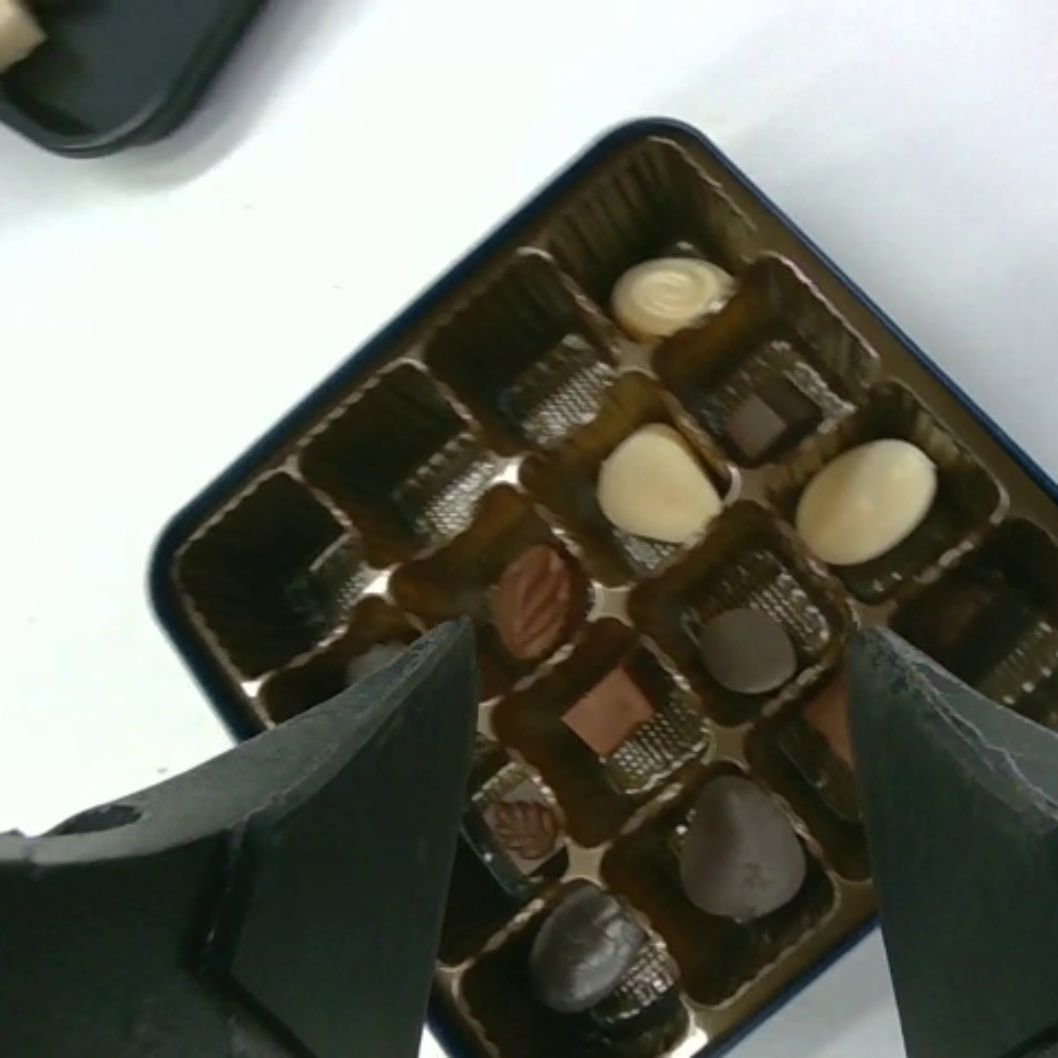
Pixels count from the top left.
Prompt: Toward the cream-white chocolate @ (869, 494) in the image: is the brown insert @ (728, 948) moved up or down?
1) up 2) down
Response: 1

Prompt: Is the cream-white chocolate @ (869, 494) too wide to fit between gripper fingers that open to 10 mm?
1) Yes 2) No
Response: 1

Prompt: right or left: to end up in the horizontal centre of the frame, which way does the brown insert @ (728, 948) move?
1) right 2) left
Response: 2

